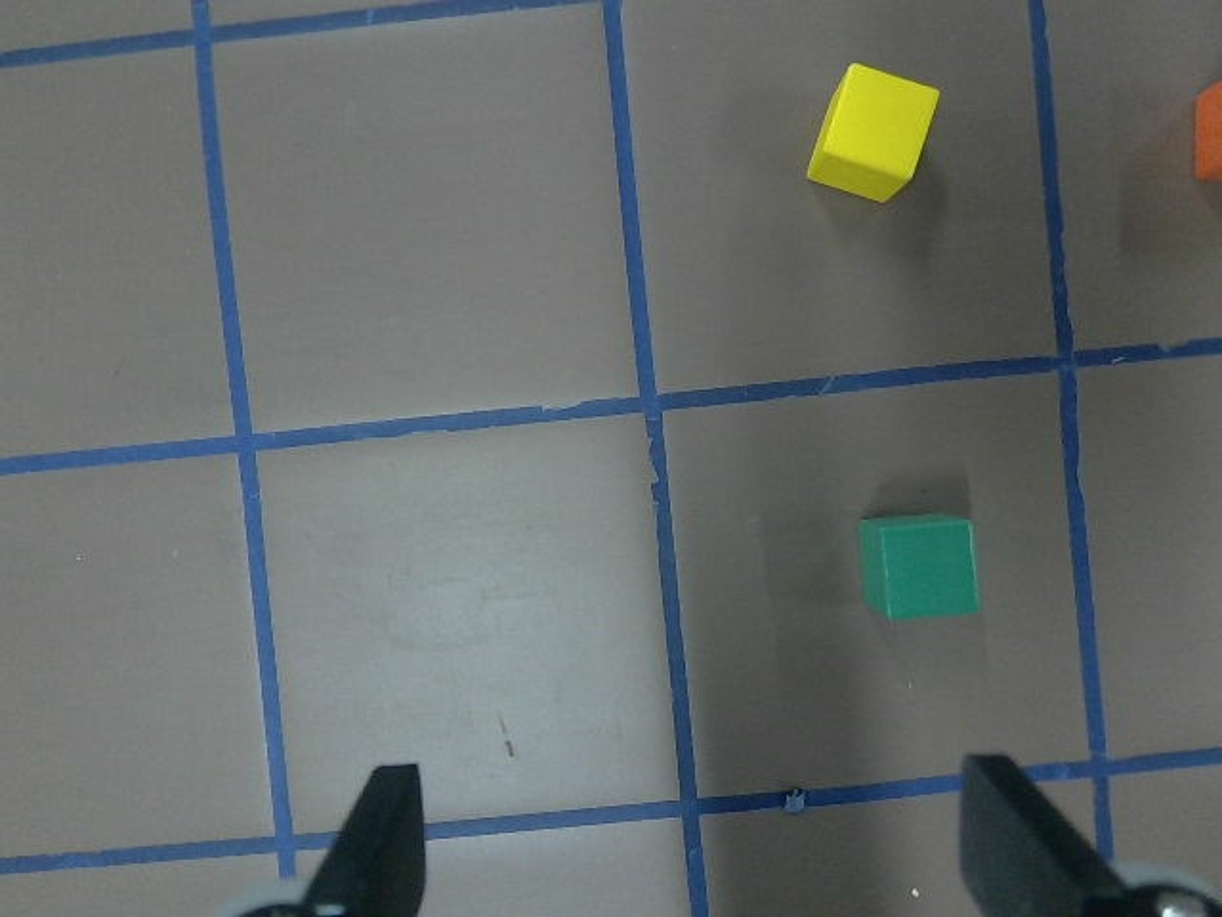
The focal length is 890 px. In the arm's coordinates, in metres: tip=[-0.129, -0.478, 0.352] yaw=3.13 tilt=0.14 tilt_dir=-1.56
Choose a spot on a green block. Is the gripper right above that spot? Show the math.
Green block: at (919, 558)
Going straight down, the gripper lands at: (645, 573)
Offset right in the picture ≈ 0.143 m
Offset up in the picture ≈ 0.012 m
Picture right, in the arm's axes = (cos(yaw), sin(yaw)) = (cos(3.13), sin(3.13)) = (-1.000, 0.012)
Picture up, in the arm's axes = (-sin(yaw), cos(yaw)) = (-0.012, -1.000)
Move = offset right * picture right + offset up * picture up = 0.143 * (-1.000, 0.012) + 0.012 * (-0.012, -1.000) = (-0.143, -0.010) m
New position = tip + move = (-0.129, -0.478) + (-0.143, -0.010) = (-0.272, -0.488) m
Length of the move = sqrt((-0.143)^2 + (-0.010)^2) = 0.143 m
Lined up (within 0.02 m)? 0.143 >= 0.02, so no
